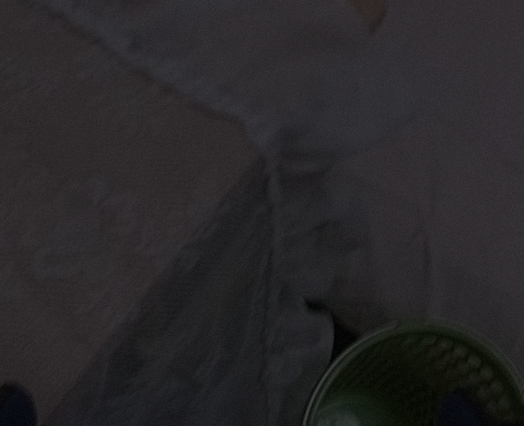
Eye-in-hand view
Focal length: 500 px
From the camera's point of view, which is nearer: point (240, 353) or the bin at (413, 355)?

point (240, 353)

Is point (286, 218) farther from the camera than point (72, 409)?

yes

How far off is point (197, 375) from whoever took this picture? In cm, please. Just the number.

26.1

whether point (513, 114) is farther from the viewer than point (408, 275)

yes

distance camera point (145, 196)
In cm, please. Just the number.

19.6

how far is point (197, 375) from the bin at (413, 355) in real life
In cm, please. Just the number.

36.3

